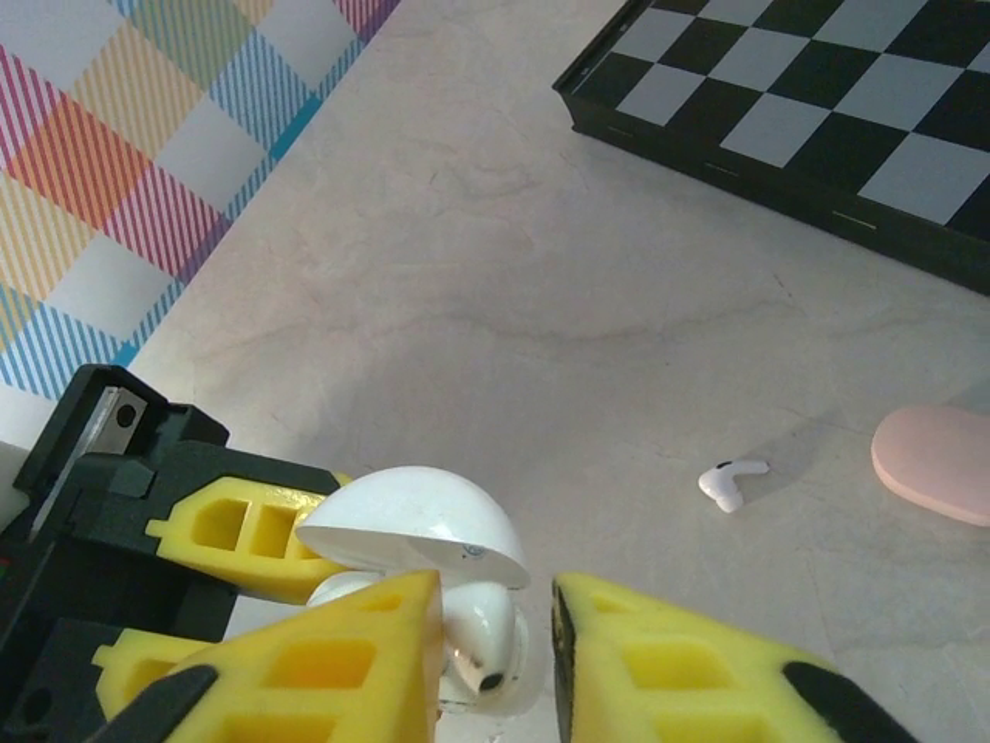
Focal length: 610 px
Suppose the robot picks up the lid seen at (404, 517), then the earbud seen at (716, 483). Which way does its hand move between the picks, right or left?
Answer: Right.
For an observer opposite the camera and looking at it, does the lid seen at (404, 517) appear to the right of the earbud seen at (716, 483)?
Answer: Yes.
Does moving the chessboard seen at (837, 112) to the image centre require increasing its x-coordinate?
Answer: No.
